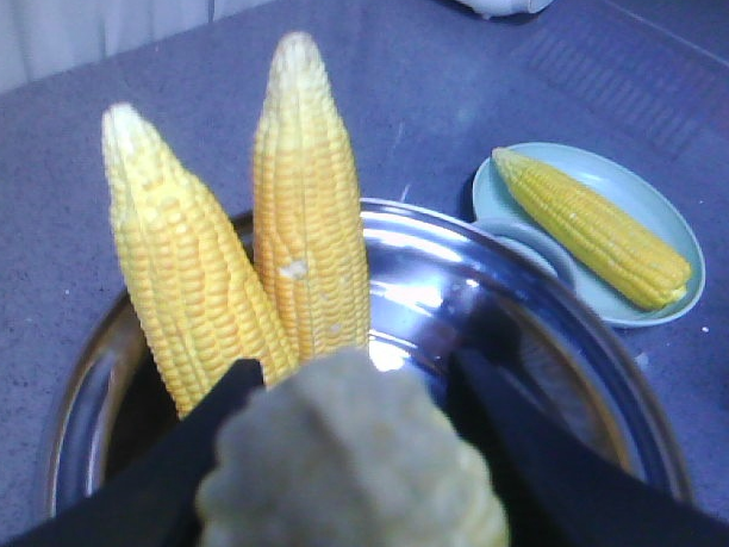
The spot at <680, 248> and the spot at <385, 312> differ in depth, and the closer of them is the spot at <385, 312>.
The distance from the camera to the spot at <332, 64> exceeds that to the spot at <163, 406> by 39.4 cm.
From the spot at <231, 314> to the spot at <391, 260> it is 11.1 cm.
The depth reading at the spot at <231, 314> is 21.4 cm.
